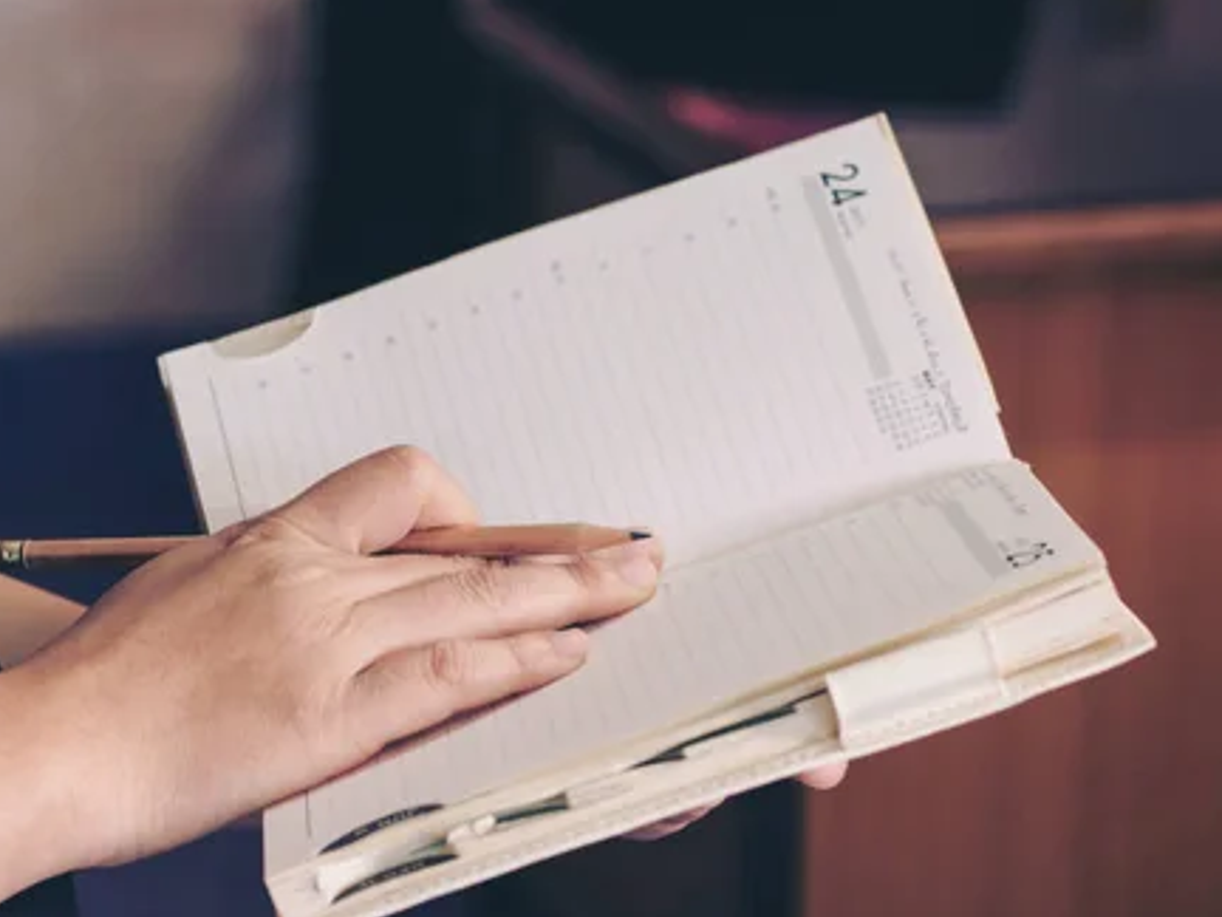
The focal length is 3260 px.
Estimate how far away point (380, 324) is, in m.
0.907
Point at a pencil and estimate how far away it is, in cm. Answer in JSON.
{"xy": [408, 547], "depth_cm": 82.7}
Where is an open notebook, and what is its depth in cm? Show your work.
Position in the image: (697, 440)
Endpoints: (213, 525), (994, 414)
Apparent size = √((994 − 213)² + (525 − 414)²) = 789 px
Actual size ≈ 21.0 cm
Distance from the camera = focal length × actual size ÷ apparent size = 3260 × 21.0 ÷ 789 = 86.8 cm
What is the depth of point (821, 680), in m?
0.783
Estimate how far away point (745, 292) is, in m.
0.888
